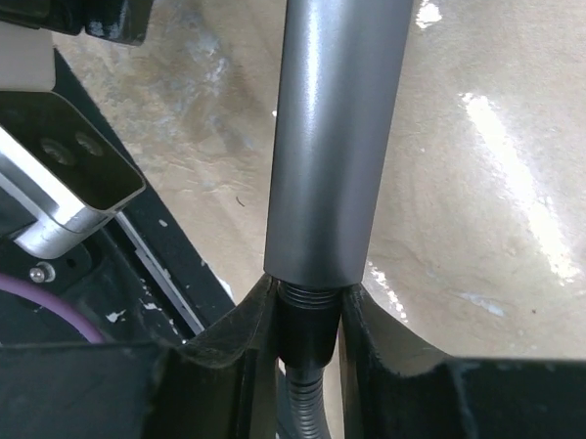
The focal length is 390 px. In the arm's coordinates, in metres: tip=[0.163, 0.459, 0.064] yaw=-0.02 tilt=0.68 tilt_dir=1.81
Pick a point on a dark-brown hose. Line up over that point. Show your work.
Dark-brown hose: at (308, 418)
Where the gripper would land: (332, 247)
Offset right in the image ≈ 0.008 m (measured parallel to the ground, though from here the point appears left of the landing spot)
Offset up in the image ≈ -0.035 m
Image right, in the arm's axes = (cos(yaw), sin(yaw)) = (cos(-0.02), sin(-0.02)) = (1.000, -0.020)
Image up, in the arm's axes = (-sin(yaw), cos(yaw)) = (0.020, 1.000)
Move = offset right * image right + offset up * image up = 0.008 * (1.000, -0.020) + (-0.035) * (0.020, 1.000) = (0.007, -0.035) m
New position = tip + move = (0.163, 0.459) + (0.007, -0.035) = (0.170, 0.424) m
Length of the move = sqrt(0.007^2 + (-0.035)^2) = 0.036 m
Lined up before moving (within 0.02 m)? 0.036 >= 0.02, so no
